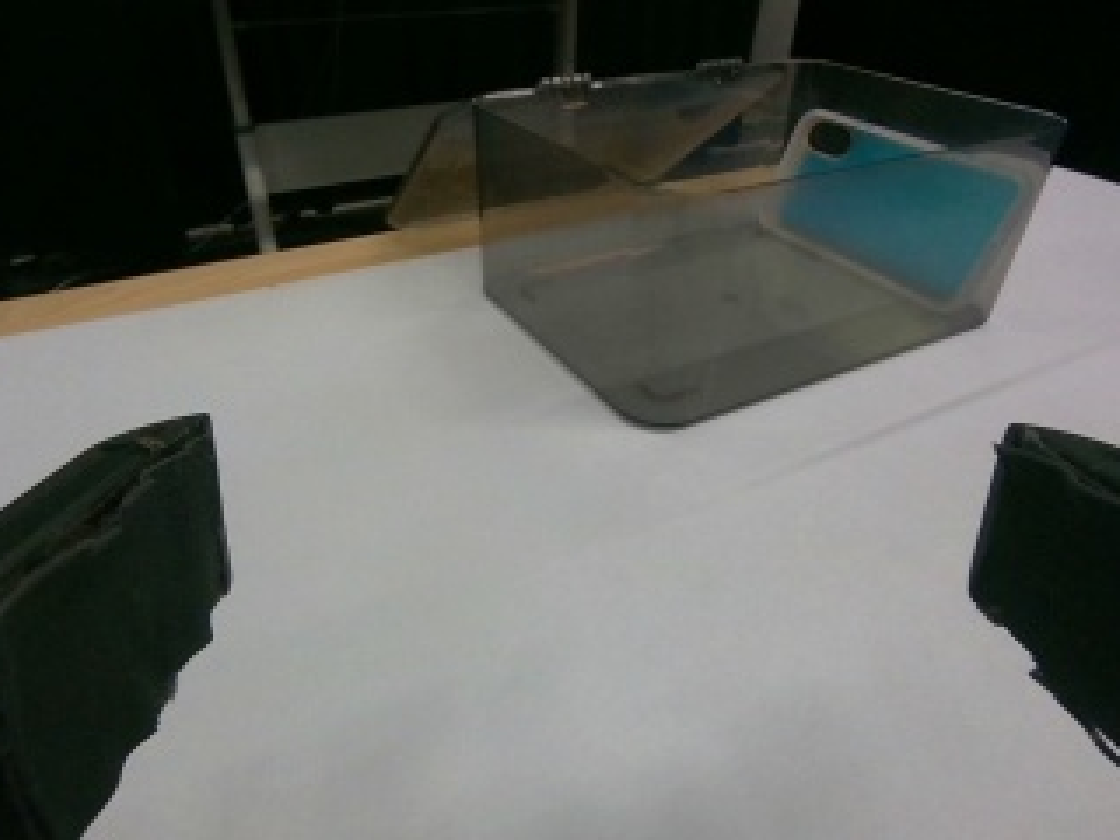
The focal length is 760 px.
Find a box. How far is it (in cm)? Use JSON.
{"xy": [698, 299], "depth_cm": 27.8}
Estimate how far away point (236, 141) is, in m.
1.596
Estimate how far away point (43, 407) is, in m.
0.324
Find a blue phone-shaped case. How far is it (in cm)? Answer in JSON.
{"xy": [890, 211], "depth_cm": 30.3}
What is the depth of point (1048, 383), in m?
0.342
